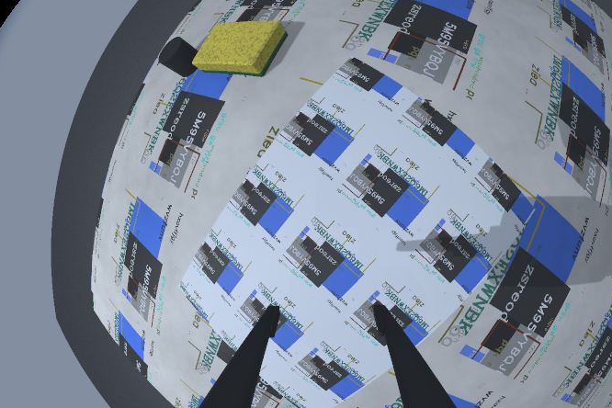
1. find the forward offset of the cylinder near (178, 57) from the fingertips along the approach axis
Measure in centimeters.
It's 13.8 centimeters.
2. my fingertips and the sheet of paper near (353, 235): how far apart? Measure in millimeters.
I estimate 80 millimeters.
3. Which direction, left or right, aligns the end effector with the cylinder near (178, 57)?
Pretty sure it's left.
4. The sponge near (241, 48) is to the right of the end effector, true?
Nope.
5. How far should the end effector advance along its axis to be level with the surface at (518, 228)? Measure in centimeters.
Still 4.8 centimeters.
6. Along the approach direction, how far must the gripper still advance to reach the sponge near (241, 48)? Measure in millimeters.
About 123 millimeters.
